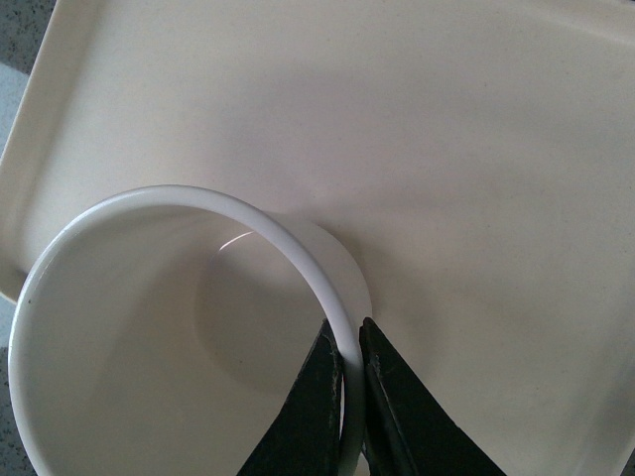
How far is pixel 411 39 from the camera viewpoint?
17.1 centimetres

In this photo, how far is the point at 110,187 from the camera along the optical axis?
193mm

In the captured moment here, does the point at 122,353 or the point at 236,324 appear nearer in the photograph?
the point at 122,353

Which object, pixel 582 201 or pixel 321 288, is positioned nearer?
pixel 321 288

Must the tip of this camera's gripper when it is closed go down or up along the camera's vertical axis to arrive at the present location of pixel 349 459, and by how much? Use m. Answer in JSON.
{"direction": "down", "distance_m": 0.022}

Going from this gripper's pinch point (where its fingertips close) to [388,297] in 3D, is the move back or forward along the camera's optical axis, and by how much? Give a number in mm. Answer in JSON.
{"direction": "forward", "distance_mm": 69}

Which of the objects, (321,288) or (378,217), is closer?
(321,288)

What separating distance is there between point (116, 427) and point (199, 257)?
0.073 meters

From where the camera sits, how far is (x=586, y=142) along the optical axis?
158mm

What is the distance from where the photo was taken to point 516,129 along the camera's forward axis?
163mm

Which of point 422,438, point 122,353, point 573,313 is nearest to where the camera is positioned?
point 422,438

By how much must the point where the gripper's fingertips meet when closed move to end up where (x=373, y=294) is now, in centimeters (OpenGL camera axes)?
(1.6, 0.0, -7.0)

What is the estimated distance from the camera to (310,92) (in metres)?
0.178

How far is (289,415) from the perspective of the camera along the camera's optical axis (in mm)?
67

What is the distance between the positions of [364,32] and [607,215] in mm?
127

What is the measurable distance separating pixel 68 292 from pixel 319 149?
113mm

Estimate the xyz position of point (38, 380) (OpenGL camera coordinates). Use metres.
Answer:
(-0.071, -0.035, -0.099)

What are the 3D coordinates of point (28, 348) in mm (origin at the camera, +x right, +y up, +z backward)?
(-72, -26, -97)

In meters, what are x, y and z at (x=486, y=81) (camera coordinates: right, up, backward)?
(0.071, 0.068, -0.165)

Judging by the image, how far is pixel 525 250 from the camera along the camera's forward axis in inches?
6.34

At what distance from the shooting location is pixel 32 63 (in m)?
0.206

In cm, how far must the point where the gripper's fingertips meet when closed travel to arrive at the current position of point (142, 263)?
7.6

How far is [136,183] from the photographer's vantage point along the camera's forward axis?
0.190m

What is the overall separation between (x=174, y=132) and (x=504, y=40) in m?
0.152

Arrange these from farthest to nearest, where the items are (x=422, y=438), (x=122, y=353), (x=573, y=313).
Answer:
1. (x=573, y=313)
2. (x=122, y=353)
3. (x=422, y=438)

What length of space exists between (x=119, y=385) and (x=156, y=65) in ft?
0.485

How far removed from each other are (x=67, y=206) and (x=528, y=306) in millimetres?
219
